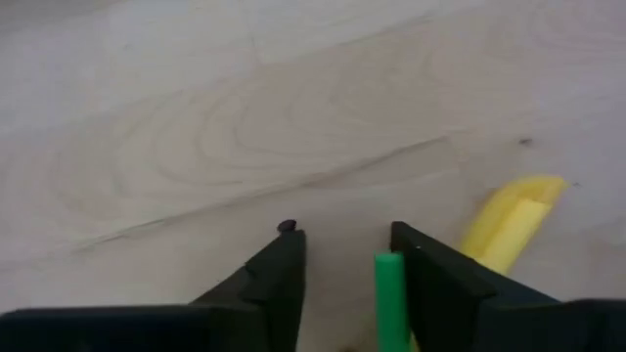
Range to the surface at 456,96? 10.8 cm
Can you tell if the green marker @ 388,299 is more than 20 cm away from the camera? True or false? false
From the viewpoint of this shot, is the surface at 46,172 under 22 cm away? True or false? true
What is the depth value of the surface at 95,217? 10.6 cm
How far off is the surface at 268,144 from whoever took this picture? 10.8 cm
